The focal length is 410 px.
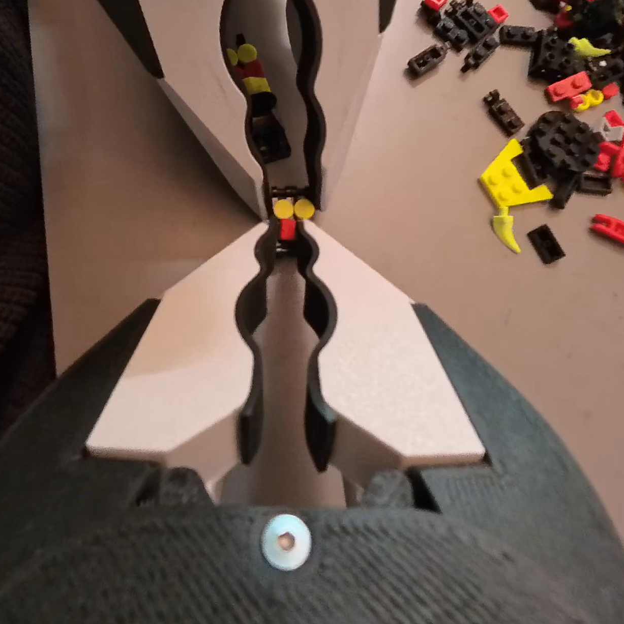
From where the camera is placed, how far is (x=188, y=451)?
0.220ft

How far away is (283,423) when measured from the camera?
0.531 feet

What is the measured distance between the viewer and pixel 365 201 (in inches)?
6.73

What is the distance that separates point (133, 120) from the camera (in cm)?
15.4

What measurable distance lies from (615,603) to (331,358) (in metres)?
0.048

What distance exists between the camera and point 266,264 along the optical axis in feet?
0.393

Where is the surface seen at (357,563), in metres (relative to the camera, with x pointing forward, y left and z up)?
(0.053, -0.005, -0.029)

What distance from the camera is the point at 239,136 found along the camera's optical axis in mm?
124

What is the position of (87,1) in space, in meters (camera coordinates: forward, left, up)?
(0.151, 0.095, 0.131)

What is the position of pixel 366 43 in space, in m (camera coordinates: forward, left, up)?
(0.114, -0.016, 0.081)

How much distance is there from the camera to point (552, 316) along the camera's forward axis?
0.604 feet

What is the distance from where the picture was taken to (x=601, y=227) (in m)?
0.185

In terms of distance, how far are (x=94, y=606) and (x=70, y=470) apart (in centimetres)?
2.1

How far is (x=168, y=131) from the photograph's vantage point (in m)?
0.156
